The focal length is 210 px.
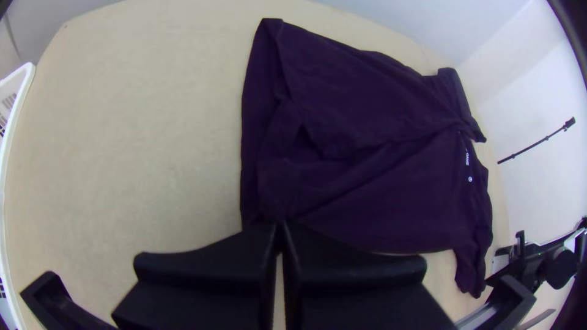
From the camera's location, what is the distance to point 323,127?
205 millimetres

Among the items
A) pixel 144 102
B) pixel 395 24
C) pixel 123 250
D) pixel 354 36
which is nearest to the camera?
pixel 123 250

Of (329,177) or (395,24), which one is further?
(395,24)

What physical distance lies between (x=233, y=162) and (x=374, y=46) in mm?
365

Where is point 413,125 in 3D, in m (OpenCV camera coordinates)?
(0.187, -0.061, 0.247)

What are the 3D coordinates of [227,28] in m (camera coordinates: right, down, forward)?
(-0.071, -0.196, 0.240)

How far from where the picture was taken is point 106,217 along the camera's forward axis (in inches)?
5.27

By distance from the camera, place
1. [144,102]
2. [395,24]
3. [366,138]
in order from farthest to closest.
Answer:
[395,24] > [366,138] > [144,102]

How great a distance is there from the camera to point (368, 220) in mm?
188

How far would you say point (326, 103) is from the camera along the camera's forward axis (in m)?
0.219

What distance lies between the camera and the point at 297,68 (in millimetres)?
221

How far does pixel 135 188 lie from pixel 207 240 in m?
0.078

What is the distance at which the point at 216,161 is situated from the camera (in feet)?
0.592

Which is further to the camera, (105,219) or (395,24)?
(395,24)

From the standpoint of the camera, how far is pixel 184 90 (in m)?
0.192

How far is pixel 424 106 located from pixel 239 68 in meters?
0.281

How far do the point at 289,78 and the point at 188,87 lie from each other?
0.107 meters

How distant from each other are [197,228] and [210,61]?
0.599 feet

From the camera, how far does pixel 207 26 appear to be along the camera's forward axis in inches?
9.15

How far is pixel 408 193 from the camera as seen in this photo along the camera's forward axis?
212mm

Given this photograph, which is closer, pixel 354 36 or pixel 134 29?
pixel 134 29

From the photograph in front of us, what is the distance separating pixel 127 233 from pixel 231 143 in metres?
0.124

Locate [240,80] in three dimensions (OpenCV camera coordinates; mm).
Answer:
(-42, -97, 215)
